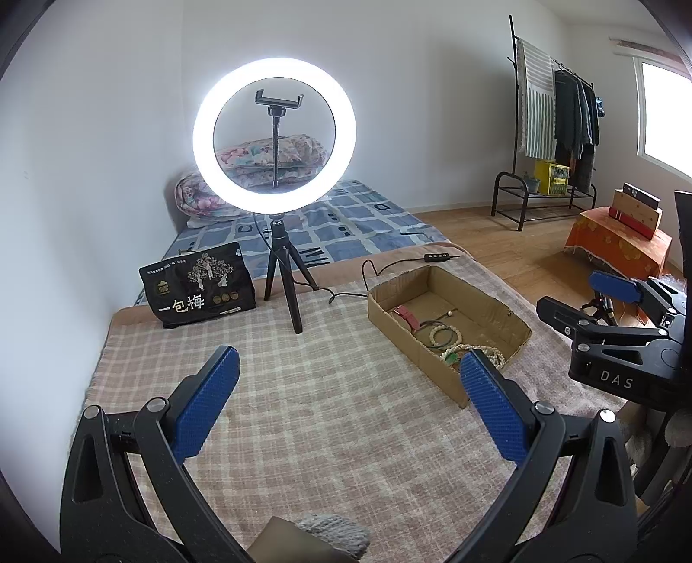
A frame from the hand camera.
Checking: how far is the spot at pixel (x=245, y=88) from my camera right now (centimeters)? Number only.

30.5

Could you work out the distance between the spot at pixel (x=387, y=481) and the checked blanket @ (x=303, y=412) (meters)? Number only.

0.152

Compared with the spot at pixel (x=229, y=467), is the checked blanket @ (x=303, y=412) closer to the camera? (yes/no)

No

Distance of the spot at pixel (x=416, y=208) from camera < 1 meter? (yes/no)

No

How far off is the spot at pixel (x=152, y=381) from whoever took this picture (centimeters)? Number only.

35.5

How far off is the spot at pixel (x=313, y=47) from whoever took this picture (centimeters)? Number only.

117.1

